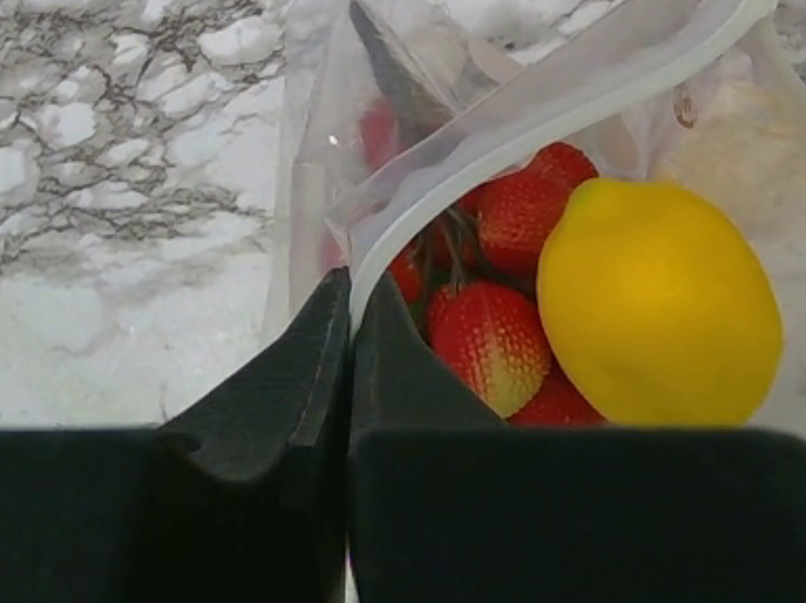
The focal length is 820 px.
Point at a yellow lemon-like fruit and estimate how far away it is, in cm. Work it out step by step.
Pixel: (658, 308)
Endpoints: (539, 303), (775, 303)
Size in pixels = 775 − 539 = 236 px
Actual size ≈ 6.6 cm
Distance = focal length × actual size ÷ size in pixels = 820 × 6.6 ÷ 236 = 22.9 cm
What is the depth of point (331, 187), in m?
0.362
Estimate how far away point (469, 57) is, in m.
0.368
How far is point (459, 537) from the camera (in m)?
0.030
